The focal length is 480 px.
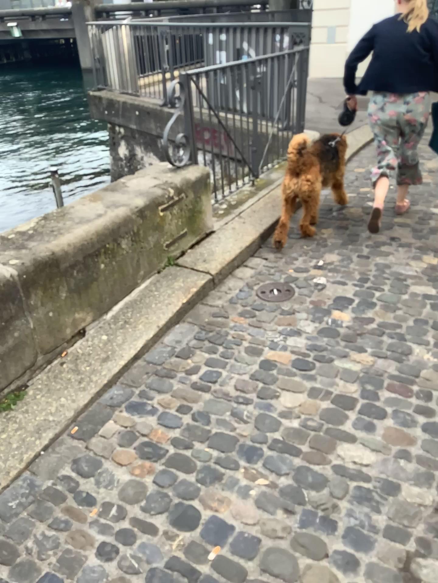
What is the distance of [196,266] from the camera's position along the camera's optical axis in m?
3.04

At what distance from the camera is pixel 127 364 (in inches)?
91.3

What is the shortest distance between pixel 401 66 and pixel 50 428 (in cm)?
284

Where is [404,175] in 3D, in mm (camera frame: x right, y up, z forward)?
(1344, 796, 3451)

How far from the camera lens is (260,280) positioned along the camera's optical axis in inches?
117

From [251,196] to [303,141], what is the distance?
3.34 ft

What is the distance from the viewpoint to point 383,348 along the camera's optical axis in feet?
7.43

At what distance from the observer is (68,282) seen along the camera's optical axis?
90.5 inches

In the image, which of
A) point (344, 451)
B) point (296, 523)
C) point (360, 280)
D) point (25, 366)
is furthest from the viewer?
point (360, 280)

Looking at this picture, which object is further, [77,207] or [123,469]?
[77,207]

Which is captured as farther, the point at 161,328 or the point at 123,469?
the point at 161,328

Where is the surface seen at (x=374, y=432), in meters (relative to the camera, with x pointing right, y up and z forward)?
(0.60, -0.57, 1.83)

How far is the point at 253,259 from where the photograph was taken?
10.7ft

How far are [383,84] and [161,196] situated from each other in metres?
1.56

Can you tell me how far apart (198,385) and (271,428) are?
16.5 inches

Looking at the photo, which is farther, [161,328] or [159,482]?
[161,328]

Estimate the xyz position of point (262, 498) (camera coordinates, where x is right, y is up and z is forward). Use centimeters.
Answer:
(15, -73, 163)

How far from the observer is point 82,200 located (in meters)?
2.71

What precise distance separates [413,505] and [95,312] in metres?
1.73

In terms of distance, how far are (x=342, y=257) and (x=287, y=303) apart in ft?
2.20

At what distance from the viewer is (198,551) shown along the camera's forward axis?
58.1 inches

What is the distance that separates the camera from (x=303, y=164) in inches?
122

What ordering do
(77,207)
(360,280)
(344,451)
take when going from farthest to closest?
(360,280) → (77,207) → (344,451)
